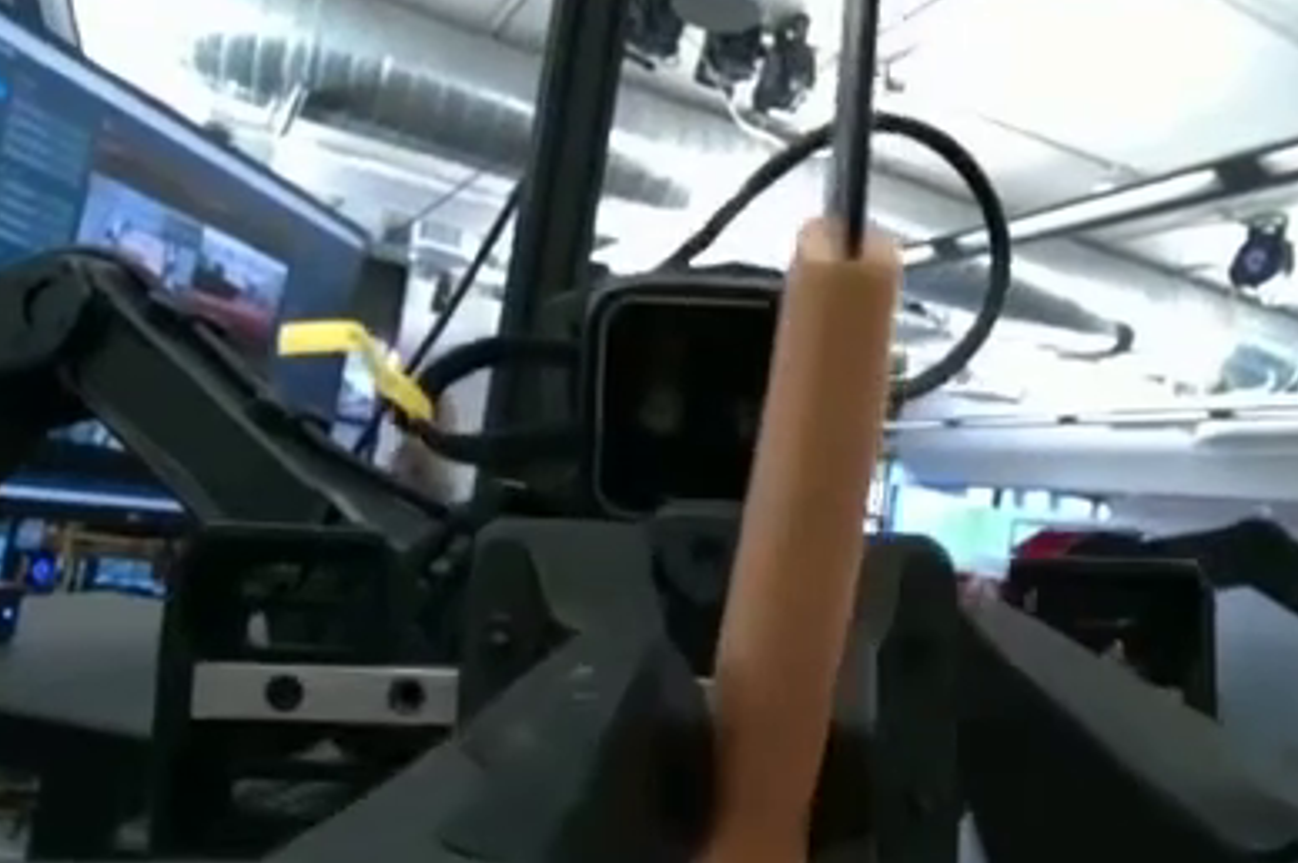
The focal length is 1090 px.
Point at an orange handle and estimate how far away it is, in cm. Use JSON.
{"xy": [817, 436], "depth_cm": 9.6}
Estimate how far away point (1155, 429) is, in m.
5.56
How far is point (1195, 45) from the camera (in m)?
3.53
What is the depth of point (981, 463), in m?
5.53
